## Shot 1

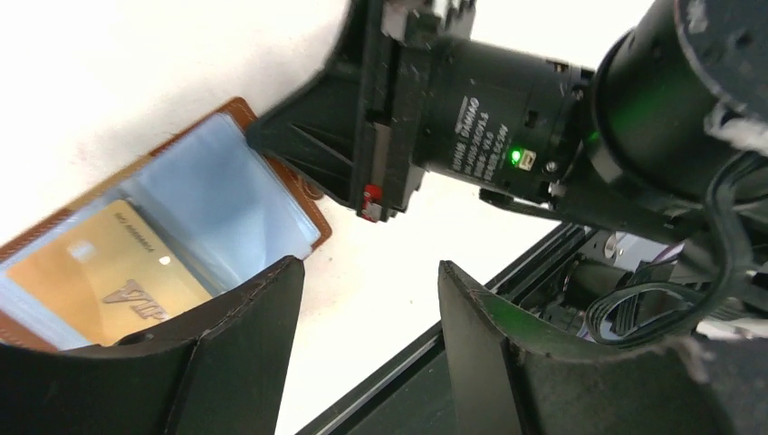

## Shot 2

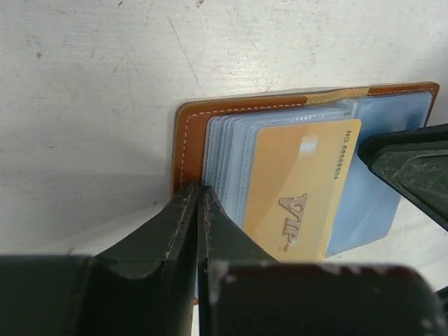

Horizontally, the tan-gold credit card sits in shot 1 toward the left.
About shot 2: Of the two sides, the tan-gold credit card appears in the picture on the right.
